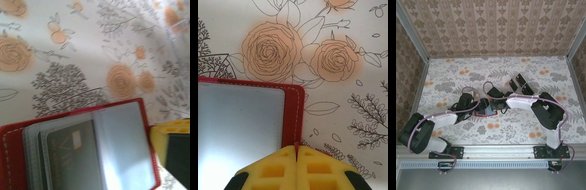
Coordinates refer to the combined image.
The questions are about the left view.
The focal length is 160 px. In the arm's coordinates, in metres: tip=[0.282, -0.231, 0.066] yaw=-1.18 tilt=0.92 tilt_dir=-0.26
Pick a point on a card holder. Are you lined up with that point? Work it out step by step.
Card holder: at (9, 159)
Spot straight below the gripper: (87, 148)
Error right in the image ~ -0.054 m
Error up in the image ~ 0.000 m
Image right, in the arm's axes = (cos(yaw), sin(yaw)) = (cos(-1.18), sin(-1.18)) = (0.381, -0.925)
Image up, in the arm's axes = (-sin(yaw), cos(yaw)) = (0.925, 0.381)
Move = error right * image right + error up * image up = -0.054 * (0.381, -0.925) + 0.000 * (0.925, 0.381) = (-0.021, 0.050) m
Goal = tip + move = (0.282, -0.231) + (-0.021, 0.050) = (0.261, -0.181) m
Distance to move = sqrt((-0.021)**2 + 0.050**2) = 0.054 m
Lined up (within 0.02 m)? 0.054 >= 0.02, so no
